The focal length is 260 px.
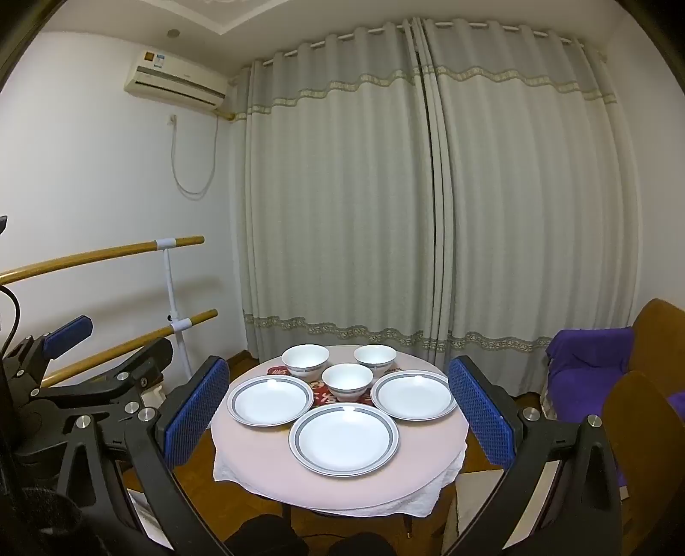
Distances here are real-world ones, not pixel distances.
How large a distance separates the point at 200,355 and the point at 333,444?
1.770 meters

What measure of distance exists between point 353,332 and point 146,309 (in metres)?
1.360

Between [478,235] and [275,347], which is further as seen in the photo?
[275,347]

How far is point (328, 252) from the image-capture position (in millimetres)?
1646

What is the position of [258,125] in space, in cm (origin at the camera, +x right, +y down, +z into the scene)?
(-58.4, -114.3, 163.4)

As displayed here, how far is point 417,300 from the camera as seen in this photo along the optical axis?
4.737ft

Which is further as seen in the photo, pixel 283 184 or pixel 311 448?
pixel 283 184

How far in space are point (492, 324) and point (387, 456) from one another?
3.924ft

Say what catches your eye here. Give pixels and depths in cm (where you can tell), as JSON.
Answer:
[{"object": "red mat", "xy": [319, 387]}, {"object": "table", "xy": [266, 466], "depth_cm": 36.8}]

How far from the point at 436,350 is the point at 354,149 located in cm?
125.6

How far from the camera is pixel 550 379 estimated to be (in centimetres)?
97.5

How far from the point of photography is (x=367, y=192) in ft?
4.673

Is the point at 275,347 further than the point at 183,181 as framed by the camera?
Yes

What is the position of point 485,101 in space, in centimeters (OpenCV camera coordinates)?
(72.9, -88.7, 92.8)

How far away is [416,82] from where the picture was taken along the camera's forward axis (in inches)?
40.89

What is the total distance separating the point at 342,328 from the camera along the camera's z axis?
1.730 metres

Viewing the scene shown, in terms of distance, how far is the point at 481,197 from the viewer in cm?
111.6

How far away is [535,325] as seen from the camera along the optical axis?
1150 mm
